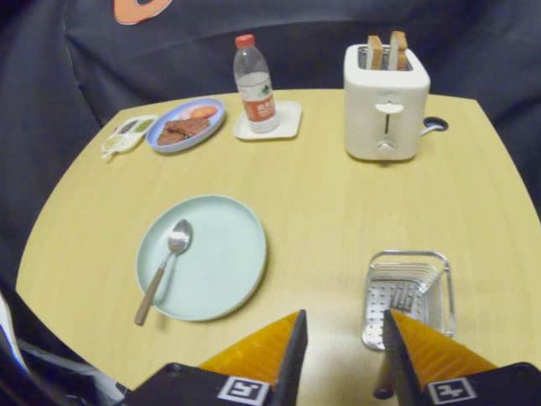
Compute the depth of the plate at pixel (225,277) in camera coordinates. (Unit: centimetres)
Around 34.6 cm
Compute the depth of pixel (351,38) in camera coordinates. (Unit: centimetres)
Around 56.8 cm
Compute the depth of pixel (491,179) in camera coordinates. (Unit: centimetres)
Around 33.8 cm
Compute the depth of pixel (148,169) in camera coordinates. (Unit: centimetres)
Around 55.4 cm
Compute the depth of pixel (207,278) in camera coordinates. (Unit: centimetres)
Around 35.0 cm
